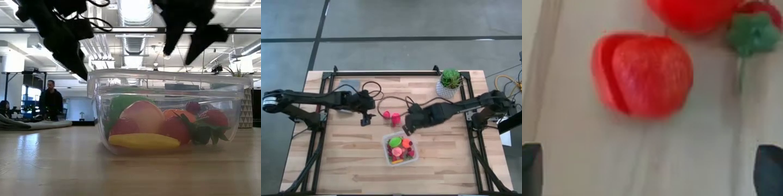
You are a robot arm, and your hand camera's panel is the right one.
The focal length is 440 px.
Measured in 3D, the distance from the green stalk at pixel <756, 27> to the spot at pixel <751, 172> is 0.07 metres.
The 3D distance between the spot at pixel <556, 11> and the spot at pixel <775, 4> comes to 0.13 metres.
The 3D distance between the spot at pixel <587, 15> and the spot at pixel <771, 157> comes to 0.18 metres.
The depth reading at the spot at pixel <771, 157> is 0.10 metres.
